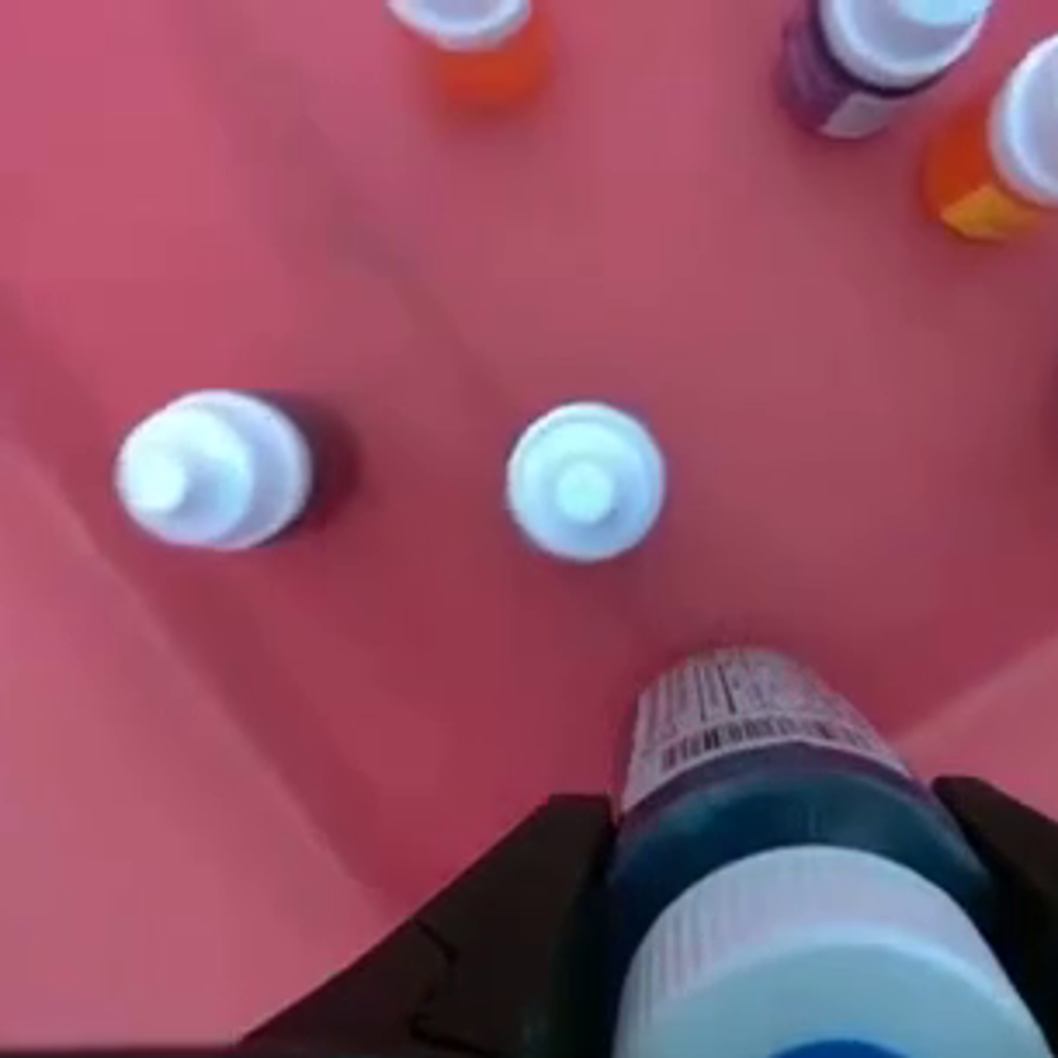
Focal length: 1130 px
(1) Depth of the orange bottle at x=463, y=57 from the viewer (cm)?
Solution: about 14.3 cm
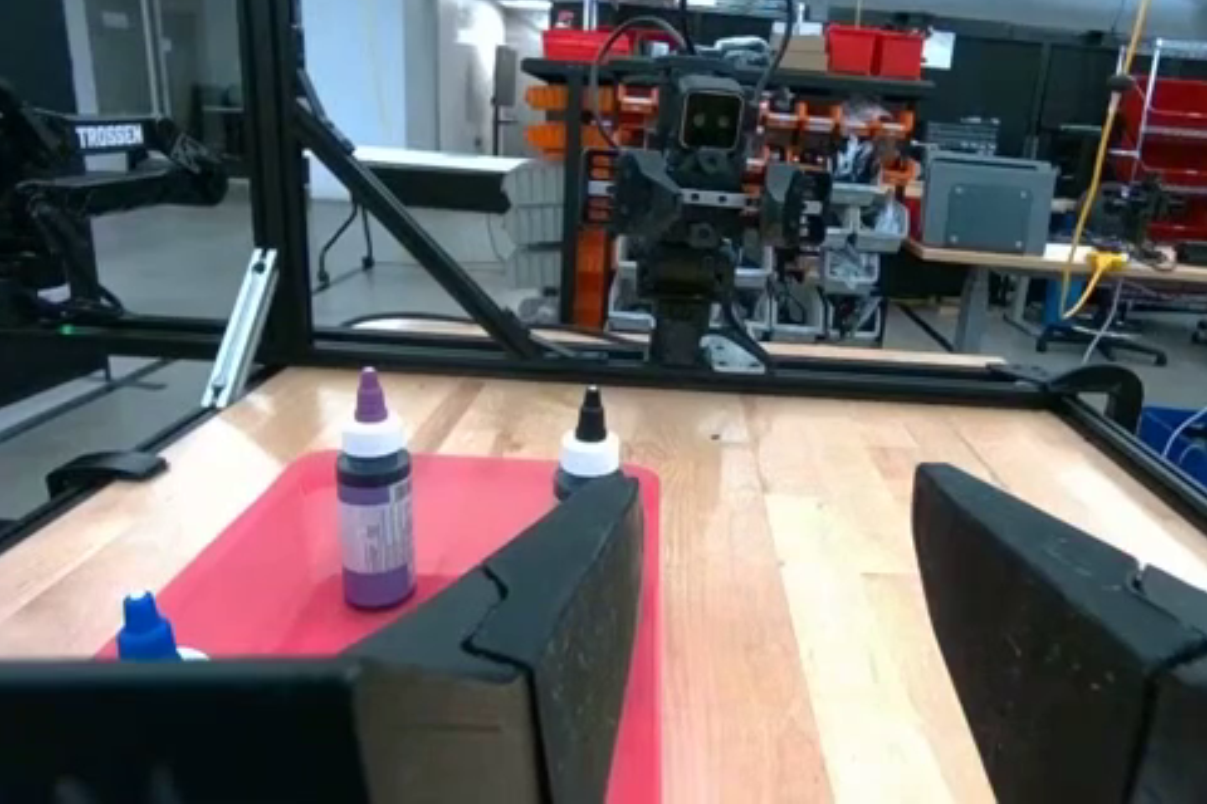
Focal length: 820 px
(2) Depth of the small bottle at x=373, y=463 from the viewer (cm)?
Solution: about 38.2 cm
